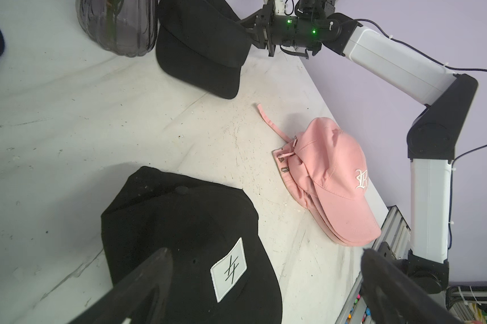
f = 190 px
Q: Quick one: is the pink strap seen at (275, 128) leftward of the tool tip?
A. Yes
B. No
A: B
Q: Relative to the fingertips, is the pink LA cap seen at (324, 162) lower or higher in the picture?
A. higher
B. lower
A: A
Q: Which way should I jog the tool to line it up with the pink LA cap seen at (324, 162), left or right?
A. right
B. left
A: A
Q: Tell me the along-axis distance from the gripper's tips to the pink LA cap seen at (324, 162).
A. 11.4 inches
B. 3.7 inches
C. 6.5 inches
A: A
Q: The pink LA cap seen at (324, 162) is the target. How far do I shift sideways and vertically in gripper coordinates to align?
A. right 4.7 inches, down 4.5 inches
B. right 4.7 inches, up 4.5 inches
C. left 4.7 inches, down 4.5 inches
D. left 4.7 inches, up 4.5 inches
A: A
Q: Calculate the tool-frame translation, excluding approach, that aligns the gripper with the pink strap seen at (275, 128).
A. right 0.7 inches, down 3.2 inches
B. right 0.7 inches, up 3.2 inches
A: A
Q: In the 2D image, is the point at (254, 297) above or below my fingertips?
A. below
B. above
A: A
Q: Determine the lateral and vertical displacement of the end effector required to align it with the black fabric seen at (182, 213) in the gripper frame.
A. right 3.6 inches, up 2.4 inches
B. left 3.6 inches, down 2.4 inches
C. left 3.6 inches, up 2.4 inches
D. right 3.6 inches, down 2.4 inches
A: B
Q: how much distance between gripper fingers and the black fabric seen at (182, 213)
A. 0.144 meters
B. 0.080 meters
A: A
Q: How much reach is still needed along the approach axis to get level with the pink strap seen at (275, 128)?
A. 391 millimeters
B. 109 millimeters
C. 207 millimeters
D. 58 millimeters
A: A
